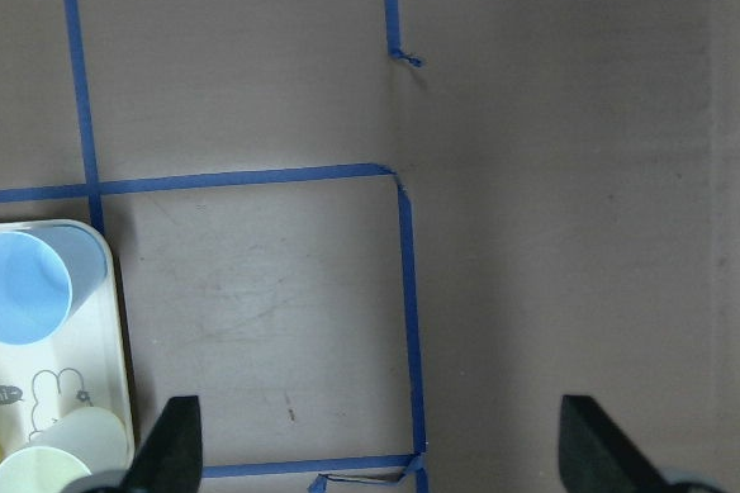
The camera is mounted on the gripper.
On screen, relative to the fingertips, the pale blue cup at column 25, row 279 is higher.
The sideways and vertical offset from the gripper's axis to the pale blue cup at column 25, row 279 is 25.2 centimeters to the left and 3.7 centimeters down.
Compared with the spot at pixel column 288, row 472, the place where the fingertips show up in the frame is higher.
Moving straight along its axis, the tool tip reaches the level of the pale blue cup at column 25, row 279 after 27.8 centimeters.
